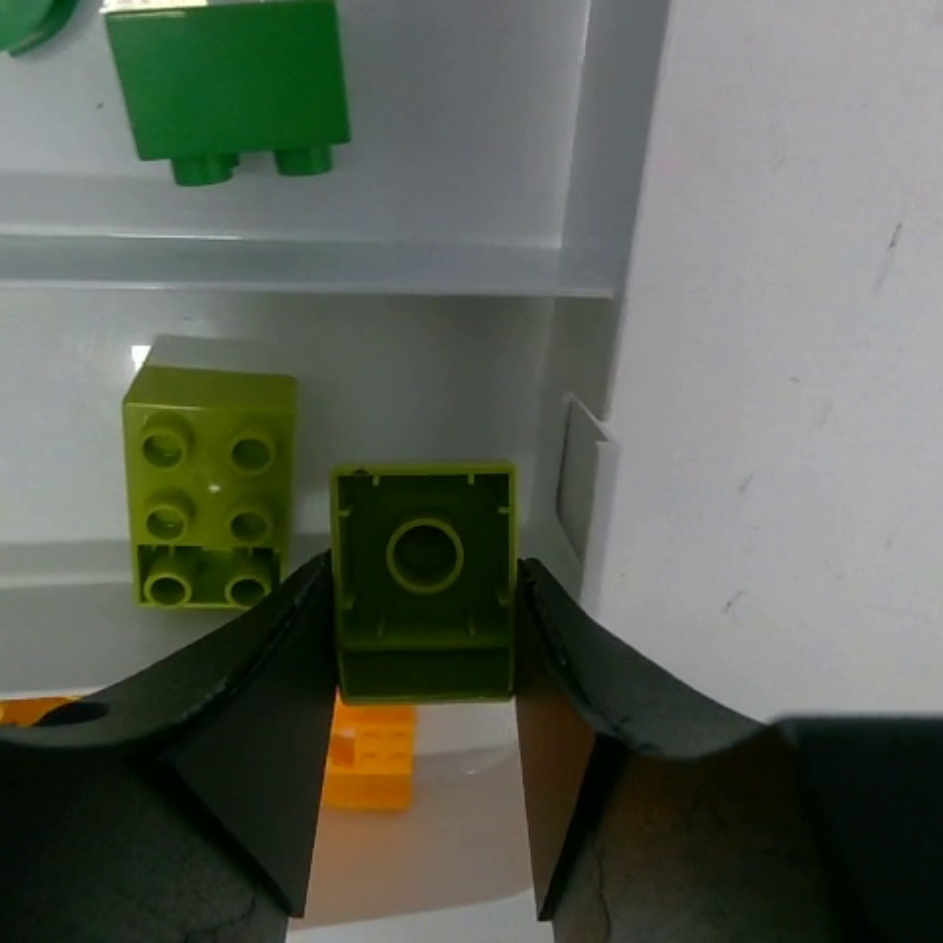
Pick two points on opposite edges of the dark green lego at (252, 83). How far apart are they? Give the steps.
Real span ≈ 3.1 cm
Edges: (125, 96), (342, 74)
Apparent span = √((342 − 125)² + (96 − 74)²) = 218 px
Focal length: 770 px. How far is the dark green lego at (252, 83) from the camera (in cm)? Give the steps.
Distance from the camera = focal length × real span / apparent span = 770 × 3.1 / 218 = 10.9 cm
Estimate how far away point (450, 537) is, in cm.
13.3
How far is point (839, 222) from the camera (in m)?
0.173
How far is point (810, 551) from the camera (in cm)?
22.0
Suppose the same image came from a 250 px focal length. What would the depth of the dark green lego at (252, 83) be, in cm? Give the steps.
Distance from the camera = focal length × real span / apparent span = 250 × 3.1 / 218 = 3.6 cm
